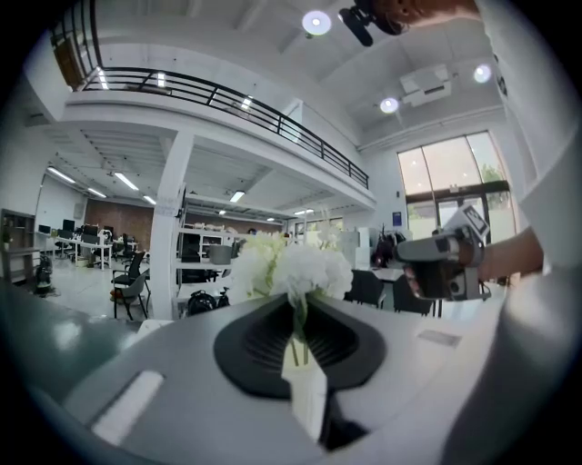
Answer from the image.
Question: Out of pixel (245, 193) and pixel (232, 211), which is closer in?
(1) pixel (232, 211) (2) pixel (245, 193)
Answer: 1

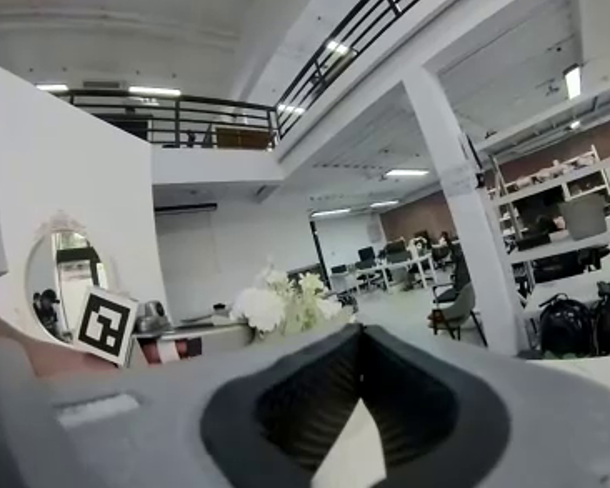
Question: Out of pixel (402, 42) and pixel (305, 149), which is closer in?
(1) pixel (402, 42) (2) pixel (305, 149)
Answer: 1

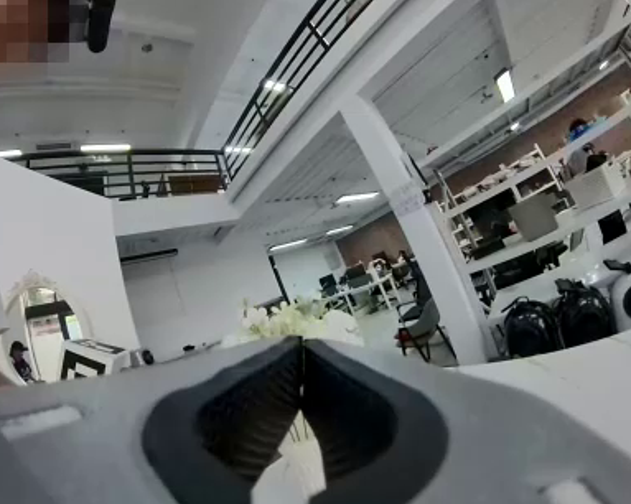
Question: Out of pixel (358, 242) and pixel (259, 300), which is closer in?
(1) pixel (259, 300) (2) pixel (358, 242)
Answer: 1

